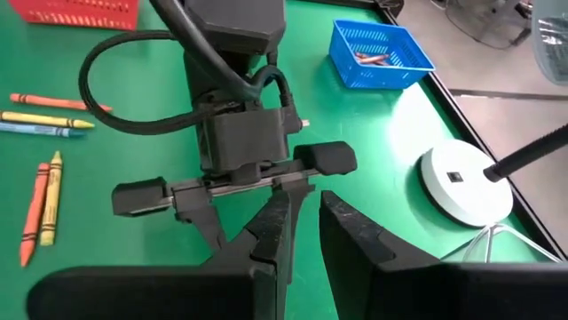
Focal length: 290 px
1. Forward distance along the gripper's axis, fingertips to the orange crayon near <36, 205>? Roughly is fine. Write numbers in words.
One hundred twenty millimetres.
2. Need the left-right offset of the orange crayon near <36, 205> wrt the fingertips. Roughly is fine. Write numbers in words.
Two hundred twenty-two millimetres to the left.
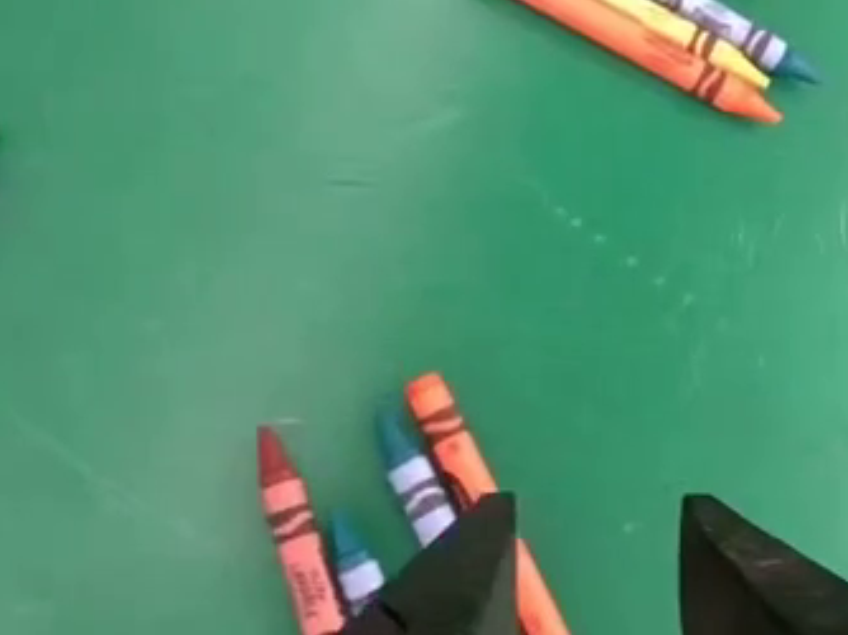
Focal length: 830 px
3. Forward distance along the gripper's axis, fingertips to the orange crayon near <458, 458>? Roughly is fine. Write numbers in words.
Sixty-six millimetres.
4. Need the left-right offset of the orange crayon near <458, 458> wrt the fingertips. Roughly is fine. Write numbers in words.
Twenty-seven millimetres to the left.
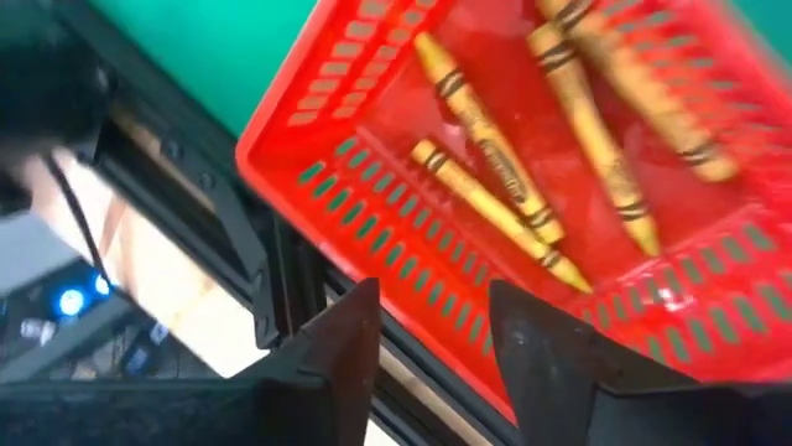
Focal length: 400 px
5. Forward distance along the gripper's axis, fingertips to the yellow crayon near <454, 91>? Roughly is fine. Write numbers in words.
Fifty-six millimetres.
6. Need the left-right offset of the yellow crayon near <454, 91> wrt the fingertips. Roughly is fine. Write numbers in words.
Ten millimetres to the right.
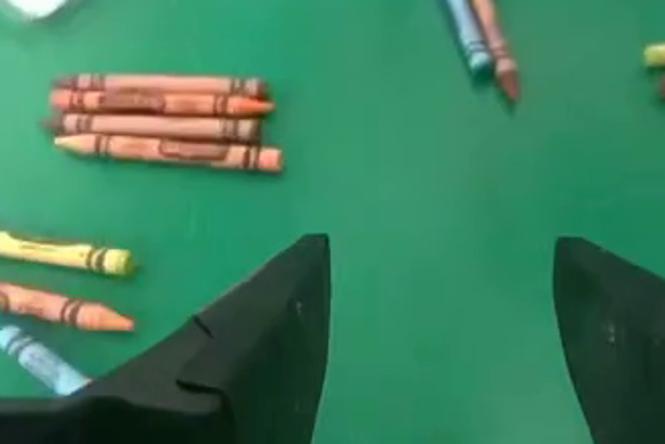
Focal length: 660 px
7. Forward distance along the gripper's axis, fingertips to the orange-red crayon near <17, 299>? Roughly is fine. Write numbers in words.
Ninety-seven millimetres.
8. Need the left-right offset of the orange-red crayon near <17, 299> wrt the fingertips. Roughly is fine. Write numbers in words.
One hundred thirty-eight millimetres to the left.
